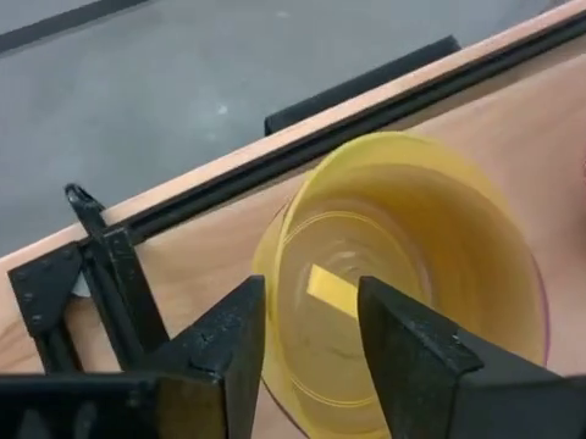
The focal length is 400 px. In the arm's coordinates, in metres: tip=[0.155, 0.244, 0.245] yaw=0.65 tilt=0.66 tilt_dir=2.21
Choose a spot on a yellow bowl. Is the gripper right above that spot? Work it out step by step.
Yellow bowl: at (355, 232)
Spot straight below the gripper: (294, 320)
Gap right in the picture ≈ 0.020 m
Gap up in the picture ≈ 0.026 m
Picture right, in the arm's axes = (cos(yaw), sin(yaw)) = (cos(0.65), sin(0.65)) = (0.796, 0.605)
Picture up, in the arm's axes = (-sin(yaw), cos(yaw)) = (-0.605, 0.796)
Move = gap right × picture right + gap up × picture up = 0.020 × (0.796, 0.605) + 0.026 × (-0.605, 0.796) = (0.000, 0.033) m
Goal = tip + move = (0.155, 0.244) + (0.000, 0.033) = (0.155, 0.277) m
Distance to move = √(0.000² + 0.033²) = 0.033 m
Lined up (within 0.02 m)? 0.033 ≥ 0.02, so no
